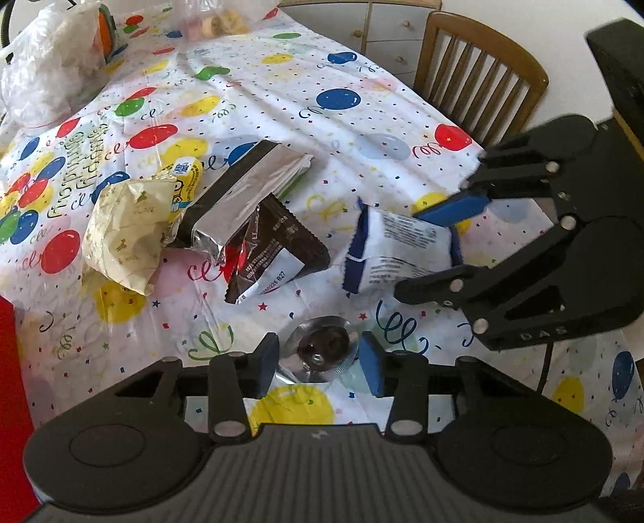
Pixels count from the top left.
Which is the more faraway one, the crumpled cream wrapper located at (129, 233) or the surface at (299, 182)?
surface at (299, 182)
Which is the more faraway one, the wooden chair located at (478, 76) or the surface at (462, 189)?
wooden chair located at (478, 76)
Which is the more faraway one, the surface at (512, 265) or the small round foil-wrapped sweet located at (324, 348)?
small round foil-wrapped sweet located at (324, 348)
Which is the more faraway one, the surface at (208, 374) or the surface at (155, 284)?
surface at (155, 284)
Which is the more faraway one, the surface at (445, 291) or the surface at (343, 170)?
surface at (343, 170)
